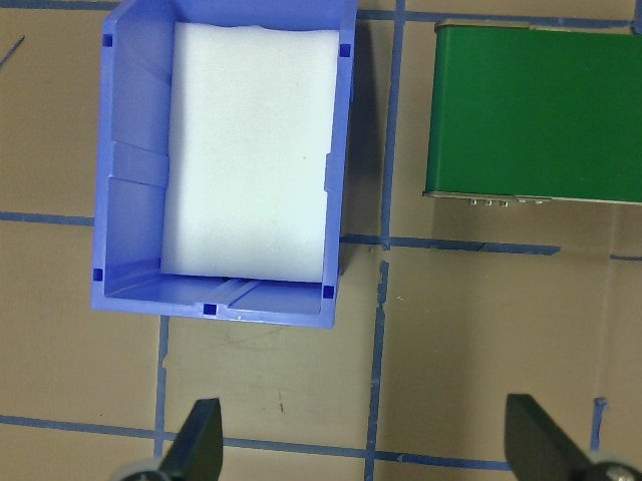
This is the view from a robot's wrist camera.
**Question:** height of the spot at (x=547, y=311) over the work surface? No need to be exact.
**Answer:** It's 0 millimetres up.

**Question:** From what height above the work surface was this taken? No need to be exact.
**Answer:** It's 503 millimetres up.

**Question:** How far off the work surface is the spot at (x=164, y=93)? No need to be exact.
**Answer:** Its height is 46 millimetres.

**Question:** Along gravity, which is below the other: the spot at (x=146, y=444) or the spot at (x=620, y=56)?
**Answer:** The spot at (x=146, y=444) is lower.

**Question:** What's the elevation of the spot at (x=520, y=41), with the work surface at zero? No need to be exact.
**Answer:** It's 70 millimetres up.

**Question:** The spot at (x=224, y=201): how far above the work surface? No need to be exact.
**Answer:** It's 34 millimetres up.

